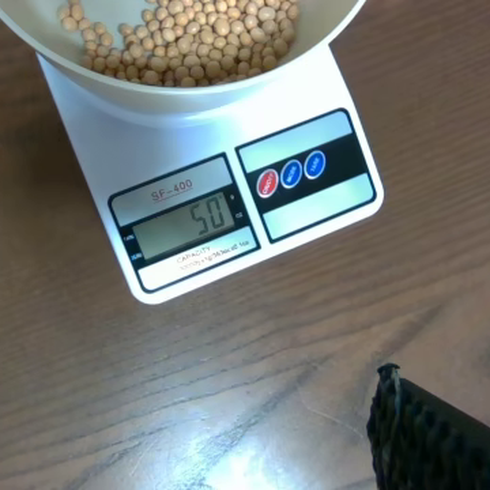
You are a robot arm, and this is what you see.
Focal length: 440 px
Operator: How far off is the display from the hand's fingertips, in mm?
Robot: 151 mm
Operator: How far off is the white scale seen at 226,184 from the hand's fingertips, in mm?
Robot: 161 mm
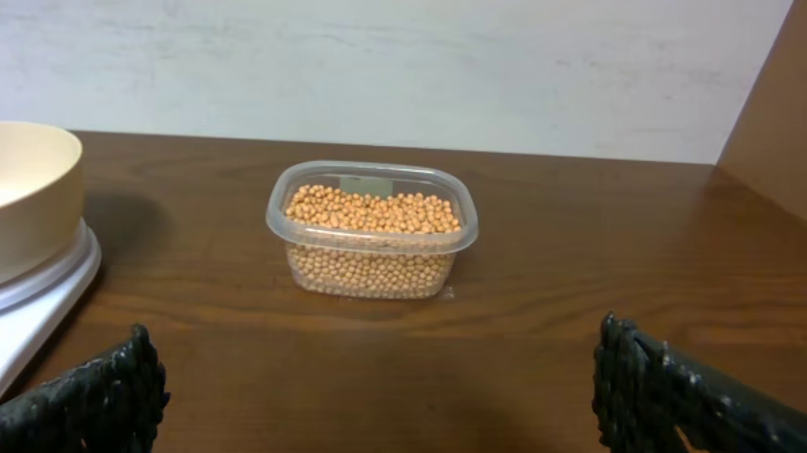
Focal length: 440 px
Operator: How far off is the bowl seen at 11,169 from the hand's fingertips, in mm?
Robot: 388 mm
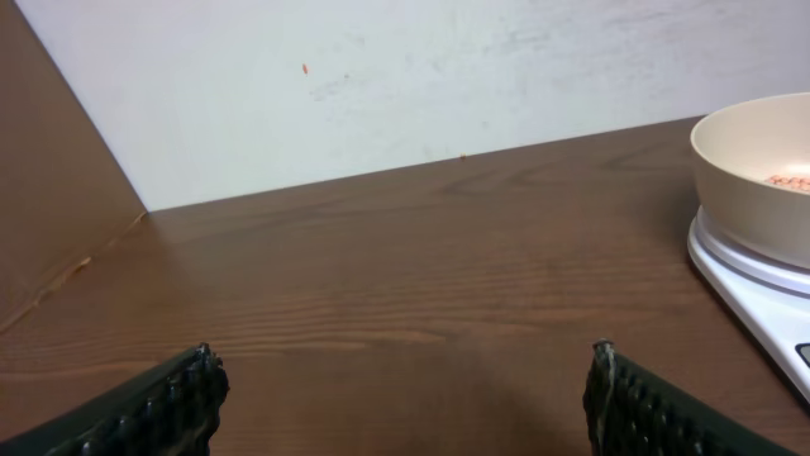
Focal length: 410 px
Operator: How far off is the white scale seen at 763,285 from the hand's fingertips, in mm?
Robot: 293 mm
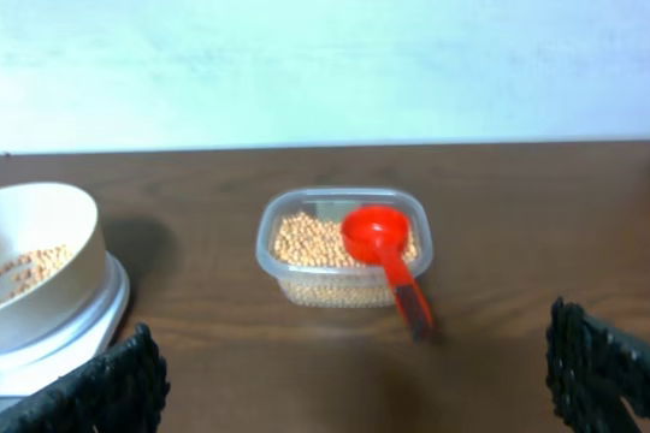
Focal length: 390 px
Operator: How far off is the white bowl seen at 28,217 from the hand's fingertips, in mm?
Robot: 421 mm
